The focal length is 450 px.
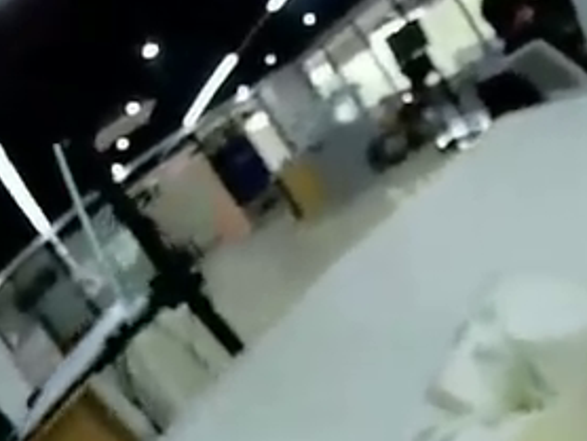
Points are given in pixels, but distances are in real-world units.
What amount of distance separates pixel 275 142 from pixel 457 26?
105.00 inches

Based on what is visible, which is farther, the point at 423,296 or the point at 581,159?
the point at 581,159

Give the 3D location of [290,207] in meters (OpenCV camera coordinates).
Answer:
(-0.040, -0.158, 5.548)

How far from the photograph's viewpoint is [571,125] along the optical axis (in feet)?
2.162

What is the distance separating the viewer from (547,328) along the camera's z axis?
0.517ft

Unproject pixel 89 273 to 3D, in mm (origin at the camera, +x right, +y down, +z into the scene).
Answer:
(-2659, 551, 5389)

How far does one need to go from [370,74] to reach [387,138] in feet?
3.175

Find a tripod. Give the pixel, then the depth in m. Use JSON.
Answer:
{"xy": [180, 279], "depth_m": 0.725}

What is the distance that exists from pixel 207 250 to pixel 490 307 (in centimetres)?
551.7

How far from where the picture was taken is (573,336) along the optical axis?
14.7cm

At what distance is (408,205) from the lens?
77.7 centimetres

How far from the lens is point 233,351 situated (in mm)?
756

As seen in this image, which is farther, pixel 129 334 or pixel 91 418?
pixel 91 418

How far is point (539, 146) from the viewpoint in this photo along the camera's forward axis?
2.135 ft

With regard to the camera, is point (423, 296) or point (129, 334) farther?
point (129, 334)

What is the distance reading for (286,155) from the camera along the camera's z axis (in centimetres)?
572.5

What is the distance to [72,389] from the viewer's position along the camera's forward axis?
51.2cm

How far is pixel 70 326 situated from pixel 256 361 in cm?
553.8
